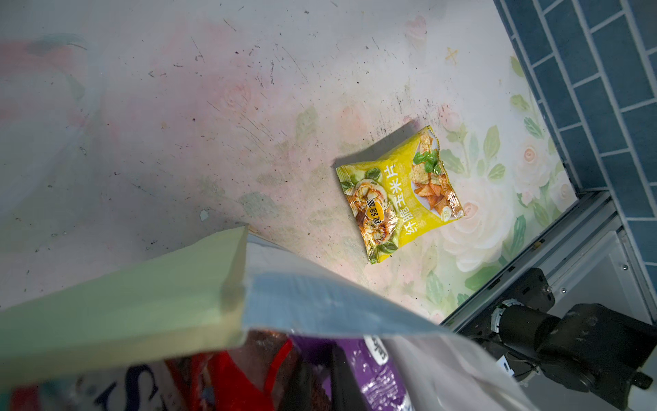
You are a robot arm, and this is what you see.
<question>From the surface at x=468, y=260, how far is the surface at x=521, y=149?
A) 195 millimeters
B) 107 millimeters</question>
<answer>A)</answer>
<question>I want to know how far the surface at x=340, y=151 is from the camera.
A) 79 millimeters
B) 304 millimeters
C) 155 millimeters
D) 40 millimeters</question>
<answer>B)</answer>
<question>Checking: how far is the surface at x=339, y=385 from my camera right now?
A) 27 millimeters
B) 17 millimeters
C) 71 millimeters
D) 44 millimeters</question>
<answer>C)</answer>
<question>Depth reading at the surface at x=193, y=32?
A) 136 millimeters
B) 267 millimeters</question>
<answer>B)</answer>
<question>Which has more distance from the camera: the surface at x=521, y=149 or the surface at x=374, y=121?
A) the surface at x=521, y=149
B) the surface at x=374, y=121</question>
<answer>A)</answer>
